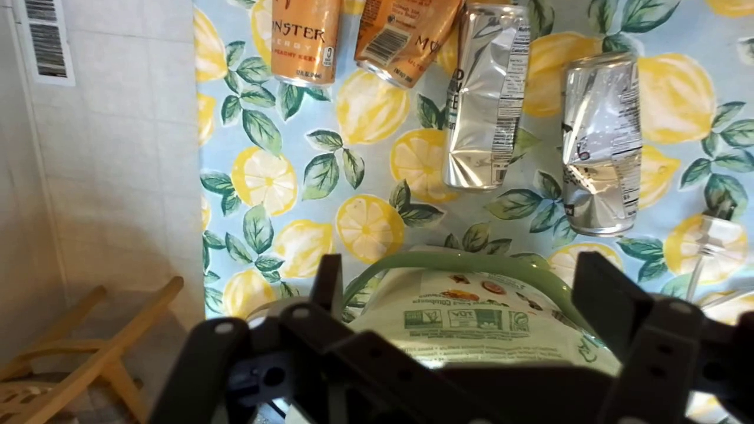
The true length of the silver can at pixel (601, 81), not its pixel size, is 15.1 centimetres.
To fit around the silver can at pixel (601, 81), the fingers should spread 6.9 centimetres.
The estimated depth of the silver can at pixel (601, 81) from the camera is 34.1 centimetres.
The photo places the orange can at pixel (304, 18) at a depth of 34.7 centimetres.
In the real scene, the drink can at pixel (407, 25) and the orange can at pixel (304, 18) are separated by 8.2 centimetres, point to point.
